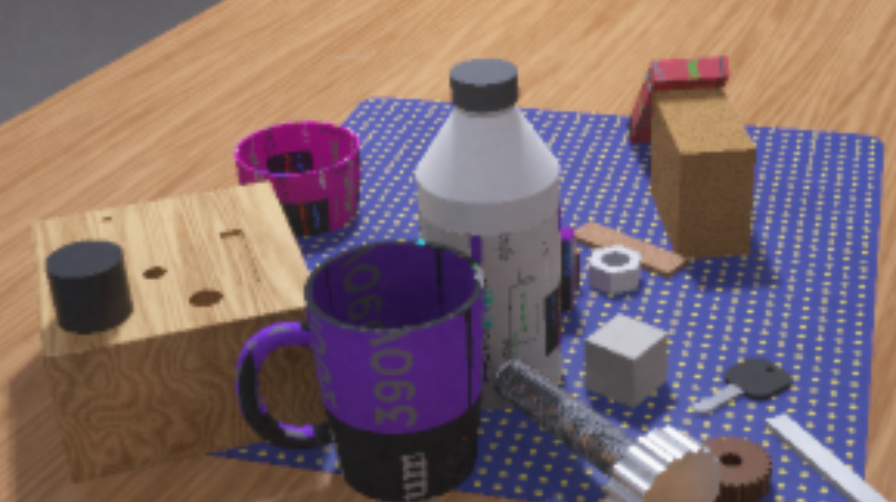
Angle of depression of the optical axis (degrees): 30°
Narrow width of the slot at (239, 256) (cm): 1 centimetre
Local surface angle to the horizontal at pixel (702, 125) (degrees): 0°
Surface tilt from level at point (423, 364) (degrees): 88°
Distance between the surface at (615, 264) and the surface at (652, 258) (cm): 2 centimetres
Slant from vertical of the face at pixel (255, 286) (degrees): 83°
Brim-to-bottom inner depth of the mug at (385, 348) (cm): 9 centimetres
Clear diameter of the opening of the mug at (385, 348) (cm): 7 centimetres
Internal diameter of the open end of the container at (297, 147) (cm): 7 centimetres
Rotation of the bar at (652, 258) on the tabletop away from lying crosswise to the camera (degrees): 44°
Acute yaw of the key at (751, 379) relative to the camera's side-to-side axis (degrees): 34°
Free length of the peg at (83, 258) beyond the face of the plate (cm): 3 centimetres
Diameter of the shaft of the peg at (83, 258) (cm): 3 centimetres
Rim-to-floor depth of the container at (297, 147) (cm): 3 centimetres
